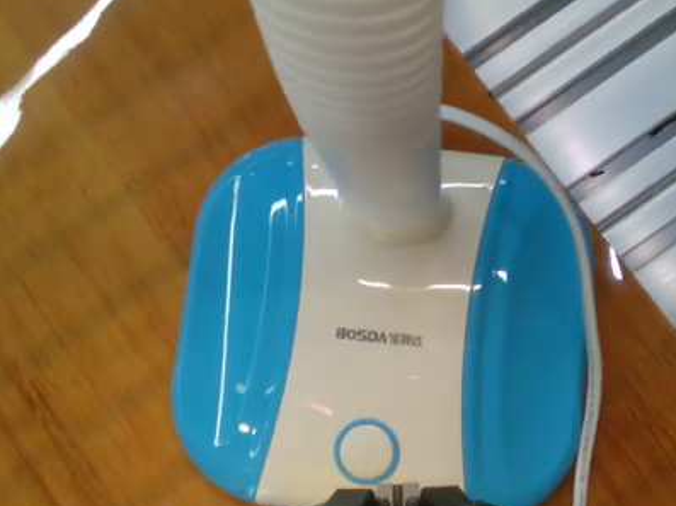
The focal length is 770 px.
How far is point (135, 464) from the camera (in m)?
0.34
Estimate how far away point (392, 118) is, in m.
0.18
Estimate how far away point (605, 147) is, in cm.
35.4
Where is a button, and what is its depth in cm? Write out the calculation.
Pixel: (366, 447)
Endpoints: (336, 452), (397, 452)
Size in the image = 397 - 336 = 61 px
Actual size ≈ 2.5 cm
Distance from the camera = focal length * actual size / size in the image = 770 * 2.5 / 61 = 31.6 cm
